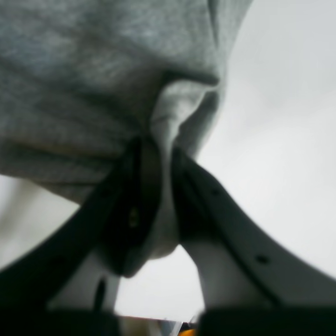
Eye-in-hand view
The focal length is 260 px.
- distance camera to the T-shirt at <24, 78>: 0.11 m
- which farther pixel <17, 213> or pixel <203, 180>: pixel <17, 213>
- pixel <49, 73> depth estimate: 0.11 m
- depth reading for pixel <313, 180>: 0.20 m
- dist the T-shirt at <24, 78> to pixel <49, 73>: 0.01 m
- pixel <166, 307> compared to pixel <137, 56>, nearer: pixel <137, 56>
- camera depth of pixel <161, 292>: 0.20 m
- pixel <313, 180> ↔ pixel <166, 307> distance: 0.16 m
